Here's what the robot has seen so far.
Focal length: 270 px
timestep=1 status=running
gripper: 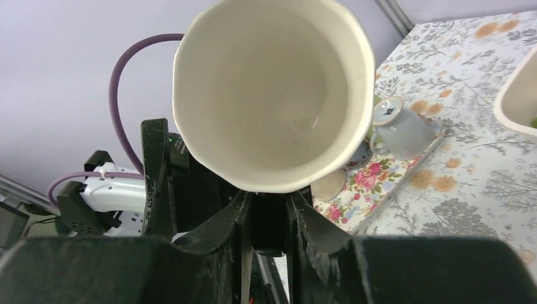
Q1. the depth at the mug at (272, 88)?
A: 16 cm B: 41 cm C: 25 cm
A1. A

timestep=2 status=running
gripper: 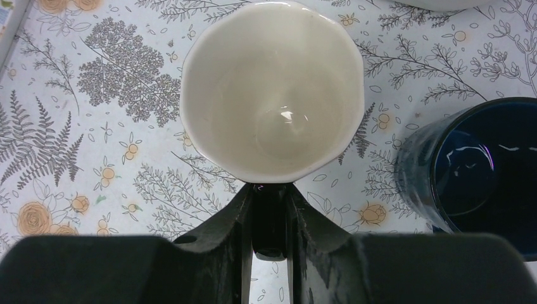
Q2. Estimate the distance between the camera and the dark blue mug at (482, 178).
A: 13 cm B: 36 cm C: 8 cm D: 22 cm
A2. D

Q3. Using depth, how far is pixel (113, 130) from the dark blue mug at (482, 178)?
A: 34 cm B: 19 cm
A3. A

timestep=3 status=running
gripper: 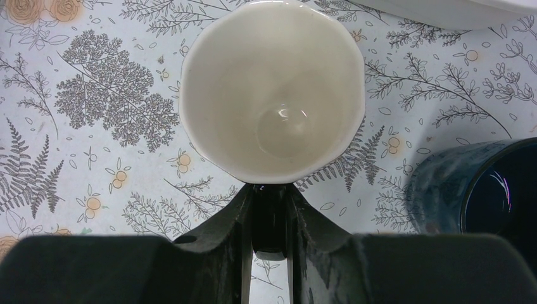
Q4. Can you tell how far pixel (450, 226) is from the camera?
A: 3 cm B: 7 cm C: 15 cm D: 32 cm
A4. C

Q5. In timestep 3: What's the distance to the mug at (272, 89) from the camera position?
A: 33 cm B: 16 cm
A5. B

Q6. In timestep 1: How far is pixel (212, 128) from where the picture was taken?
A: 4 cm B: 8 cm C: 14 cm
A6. C

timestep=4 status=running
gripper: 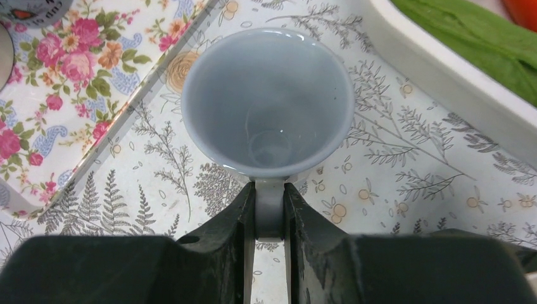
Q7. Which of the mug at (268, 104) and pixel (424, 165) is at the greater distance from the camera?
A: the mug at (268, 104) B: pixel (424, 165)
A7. B

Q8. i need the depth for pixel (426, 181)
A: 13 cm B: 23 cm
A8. B

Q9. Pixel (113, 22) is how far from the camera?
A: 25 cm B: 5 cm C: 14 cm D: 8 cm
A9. A

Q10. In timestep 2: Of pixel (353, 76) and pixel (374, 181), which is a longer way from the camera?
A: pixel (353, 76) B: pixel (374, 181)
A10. B

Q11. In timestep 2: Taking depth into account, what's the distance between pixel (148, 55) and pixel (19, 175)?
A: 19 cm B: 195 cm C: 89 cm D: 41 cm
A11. A

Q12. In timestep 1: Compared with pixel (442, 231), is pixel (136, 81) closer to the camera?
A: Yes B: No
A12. B

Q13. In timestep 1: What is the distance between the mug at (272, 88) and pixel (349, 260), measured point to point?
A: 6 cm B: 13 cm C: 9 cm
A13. B

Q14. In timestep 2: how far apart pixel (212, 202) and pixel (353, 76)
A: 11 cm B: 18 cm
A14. B

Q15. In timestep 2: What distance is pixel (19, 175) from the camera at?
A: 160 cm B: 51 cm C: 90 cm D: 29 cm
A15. D

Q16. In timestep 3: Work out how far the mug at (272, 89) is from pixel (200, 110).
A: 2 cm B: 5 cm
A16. B

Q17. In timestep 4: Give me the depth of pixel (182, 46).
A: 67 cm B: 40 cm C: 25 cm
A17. C

